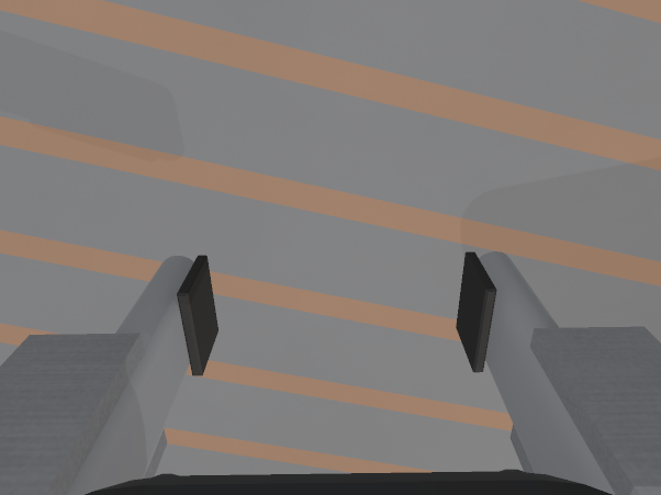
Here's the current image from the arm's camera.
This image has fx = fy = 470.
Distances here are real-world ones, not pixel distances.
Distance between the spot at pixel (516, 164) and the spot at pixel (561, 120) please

1.9 cm

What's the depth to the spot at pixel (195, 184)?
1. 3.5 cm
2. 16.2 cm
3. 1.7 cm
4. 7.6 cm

2

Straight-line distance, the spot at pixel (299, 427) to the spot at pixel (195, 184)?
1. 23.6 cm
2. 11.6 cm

2

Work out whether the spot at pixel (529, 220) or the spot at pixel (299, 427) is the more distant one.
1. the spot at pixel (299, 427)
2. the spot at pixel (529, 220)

1

